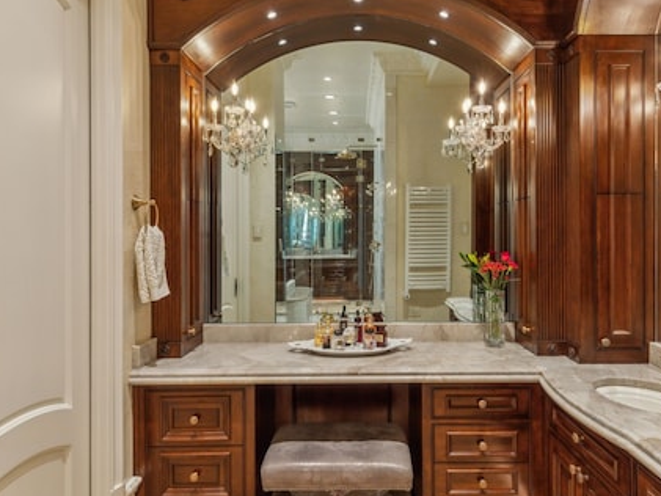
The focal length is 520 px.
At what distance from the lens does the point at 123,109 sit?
245 cm

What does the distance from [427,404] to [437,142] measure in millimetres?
1646

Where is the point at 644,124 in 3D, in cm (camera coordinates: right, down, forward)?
(154, -60, 247)

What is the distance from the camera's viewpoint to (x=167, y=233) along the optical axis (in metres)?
2.82

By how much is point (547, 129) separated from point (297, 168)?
152 centimetres

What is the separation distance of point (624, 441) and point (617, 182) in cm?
132

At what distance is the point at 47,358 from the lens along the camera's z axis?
6.71ft

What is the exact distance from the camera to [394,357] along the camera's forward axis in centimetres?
281

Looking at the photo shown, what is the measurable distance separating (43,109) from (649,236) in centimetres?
269

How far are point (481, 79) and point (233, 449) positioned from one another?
8.45 ft

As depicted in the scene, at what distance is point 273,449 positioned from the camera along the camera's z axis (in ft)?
8.33

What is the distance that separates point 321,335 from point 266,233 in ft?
2.55

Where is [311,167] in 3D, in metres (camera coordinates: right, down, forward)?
(-0.12, -0.52, 3.38)

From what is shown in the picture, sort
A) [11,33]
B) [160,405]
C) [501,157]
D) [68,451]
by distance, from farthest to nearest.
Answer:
[501,157], [160,405], [68,451], [11,33]

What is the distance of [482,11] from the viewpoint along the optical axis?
272 centimetres

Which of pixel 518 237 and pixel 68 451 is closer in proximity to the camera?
pixel 68 451

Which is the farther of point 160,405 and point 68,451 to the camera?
point 160,405

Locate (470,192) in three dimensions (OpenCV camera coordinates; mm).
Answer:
(885, -353, 3260)

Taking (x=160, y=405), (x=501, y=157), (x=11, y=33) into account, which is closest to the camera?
(x=11, y=33)

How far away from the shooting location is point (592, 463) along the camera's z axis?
2.00m

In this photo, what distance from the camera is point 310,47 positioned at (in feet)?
10.8

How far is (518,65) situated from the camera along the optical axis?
2.96 m

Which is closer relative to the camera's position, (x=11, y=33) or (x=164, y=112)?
(x=11, y=33)
